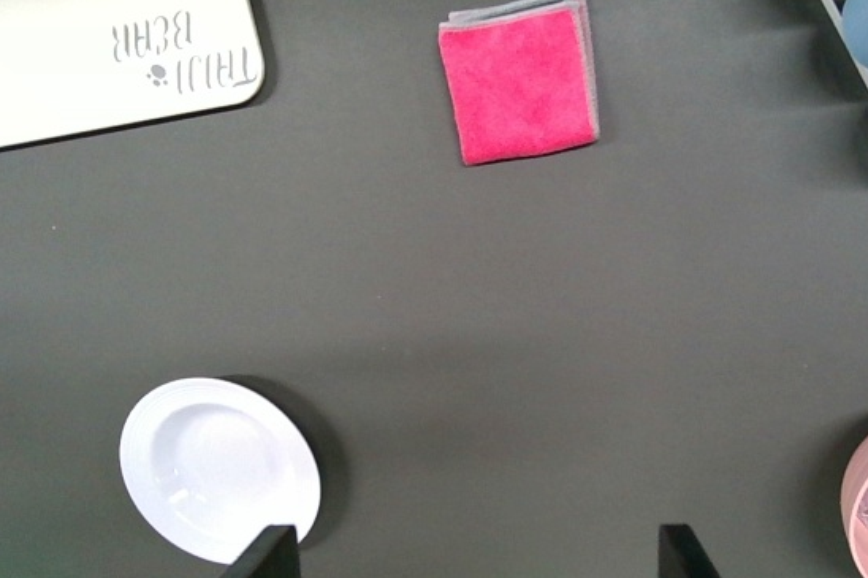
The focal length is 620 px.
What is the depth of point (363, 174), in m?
0.567
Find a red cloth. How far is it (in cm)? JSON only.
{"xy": [520, 70], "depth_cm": 51.7}
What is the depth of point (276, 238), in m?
0.594
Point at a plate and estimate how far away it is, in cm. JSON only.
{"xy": [216, 466], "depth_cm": 66.1}
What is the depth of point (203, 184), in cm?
58.7
